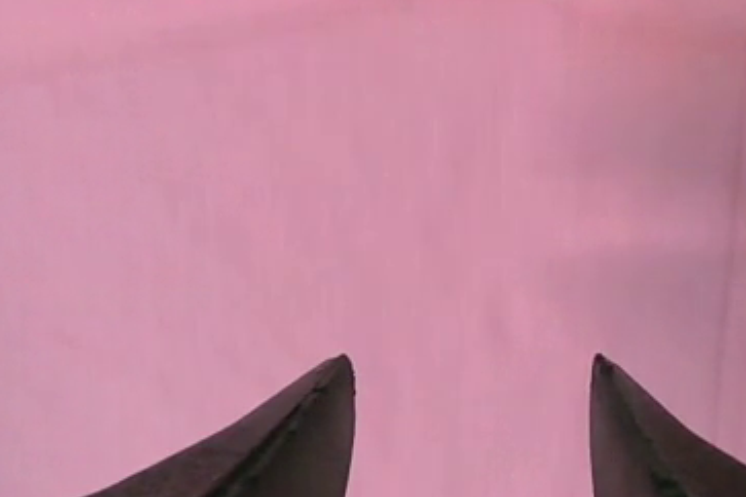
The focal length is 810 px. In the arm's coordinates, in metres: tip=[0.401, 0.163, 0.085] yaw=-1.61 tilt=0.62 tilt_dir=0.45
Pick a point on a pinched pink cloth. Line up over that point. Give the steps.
Pinched pink cloth: pixel (222, 89)
Going straight down, the gripper lands at: (565, 263)
Offset right in the picture ≈ -0.099 m
Offset up in the picture ≈ 0.042 m
Picture right, in the arm's axes = (cos(yaw), sin(yaw)) = (cos(-1.61), sin(-1.61)) = (-0.039, -0.999)
Picture up, in the arm's axes = (-sin(yaw), cos(yaw)) = (0.999, -0.039)
Move = offset right × picture right + offset up × picture up = -0.099 × (-0.039, -0.999) + 0.042 × (0.999, -0.039) = (0.046, 0.097) m
Target = tip + move = (0.401, 0.163) + (0.046, 0.097) = (0.447, 0.260) m
Distance to move = √(0.046² + 0.097²) = 0.107 m
Lined up before the move (within 0.02 m)? 0.107 ≥ 0.02, so no
